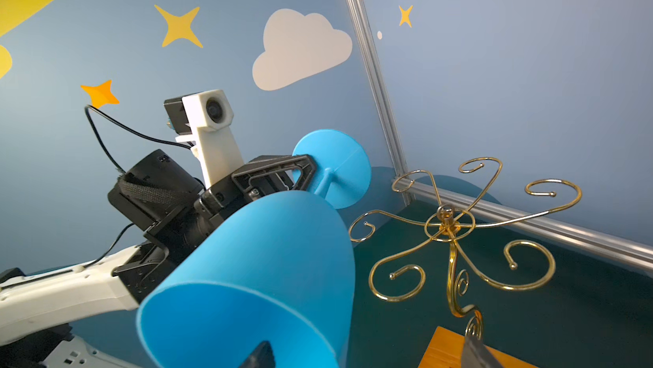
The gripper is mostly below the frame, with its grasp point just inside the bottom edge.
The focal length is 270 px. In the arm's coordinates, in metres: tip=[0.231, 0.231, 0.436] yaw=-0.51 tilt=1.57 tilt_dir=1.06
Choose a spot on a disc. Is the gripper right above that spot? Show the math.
Disc: at (340, 156)
Spot straight below the gripper: below the picture
Offset right in the picture ~ -0.014 m
Offset up in the picture ~ 0.180 m
Picture right, in the arm's axes = (cos(yaw), sin(yaw)) = (cos(-0.51), sin(-0.51)) = (0.873, -0.488)
Picture up, in the arm's axes = (-sin(yaw), cos(yaw)) = (0.488, 0.873)
Move = offset right * picture right + offset up * picture up = -0.014 * (0.873, -0.488) + 0.180 * (0.488, 0.873) = (0.076, 0.164) m
Goal = tip + move = (0.231, 0.231) + (0.076, 0.164) = (0.307, 0.395) m
Length of the move = sqrt(0.076**2 + 0.164**2) = 0.181 m
Lined up (within 0.02 m)? 0.181 >= 0.02, so no
